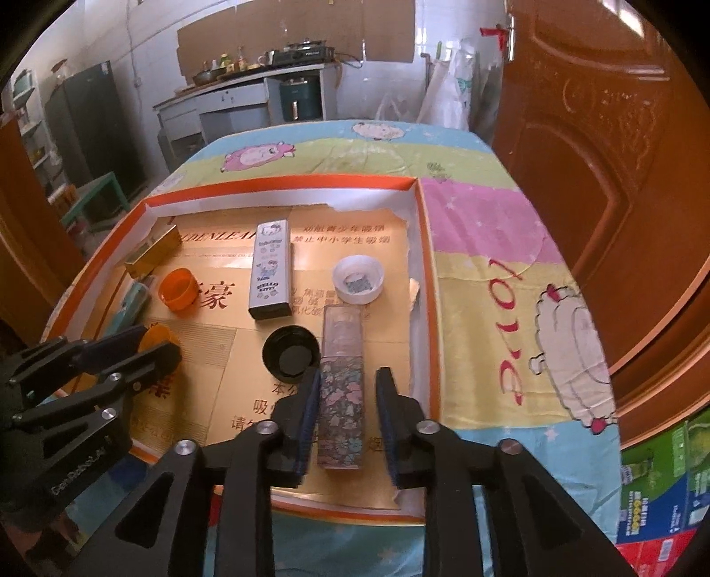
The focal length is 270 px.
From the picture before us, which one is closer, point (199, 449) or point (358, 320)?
point (199, 449)

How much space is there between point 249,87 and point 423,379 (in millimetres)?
1701

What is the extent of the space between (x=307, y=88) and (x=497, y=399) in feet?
5.655

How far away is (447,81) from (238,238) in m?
1.266

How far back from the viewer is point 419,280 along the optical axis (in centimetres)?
16.3

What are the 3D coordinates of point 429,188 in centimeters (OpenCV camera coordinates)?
(8.2, -12.0, 26.0)

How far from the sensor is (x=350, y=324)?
0.133 m

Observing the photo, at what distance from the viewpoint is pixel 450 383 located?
0.443 ft

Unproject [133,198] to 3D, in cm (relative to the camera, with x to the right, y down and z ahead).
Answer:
(-204.4, -99.8, 184.0)

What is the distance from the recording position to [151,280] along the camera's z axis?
186 mm

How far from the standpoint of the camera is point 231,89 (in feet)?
3.616

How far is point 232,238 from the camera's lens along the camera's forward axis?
0.213 meters

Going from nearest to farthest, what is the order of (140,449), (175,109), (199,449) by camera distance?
(199,449), (140,449), (175,109)

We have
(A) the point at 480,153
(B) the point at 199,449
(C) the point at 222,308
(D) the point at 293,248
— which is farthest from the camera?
(A) the point at 480,153

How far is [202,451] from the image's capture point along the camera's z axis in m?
0.066

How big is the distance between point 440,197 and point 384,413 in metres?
0.226

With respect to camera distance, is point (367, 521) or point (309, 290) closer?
point (367, 521)

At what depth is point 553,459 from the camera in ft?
0.329

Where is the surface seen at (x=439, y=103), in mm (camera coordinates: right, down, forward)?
(413, -931, 975)

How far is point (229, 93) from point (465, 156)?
1552mm

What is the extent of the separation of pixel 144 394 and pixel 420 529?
0.569 ft

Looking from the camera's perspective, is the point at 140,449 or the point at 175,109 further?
the point at 175,109

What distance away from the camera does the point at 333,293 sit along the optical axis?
16.6 centimetres
